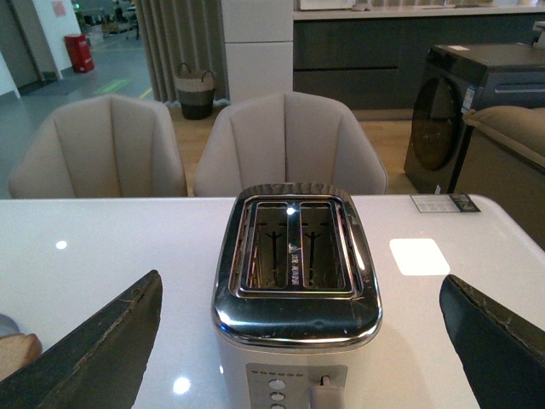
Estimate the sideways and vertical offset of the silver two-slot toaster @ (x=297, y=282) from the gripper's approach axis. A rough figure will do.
Move 1 centimetre to the right and 14 centimetres down.
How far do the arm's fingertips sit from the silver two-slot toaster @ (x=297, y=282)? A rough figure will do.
Close to 21 centimetres.
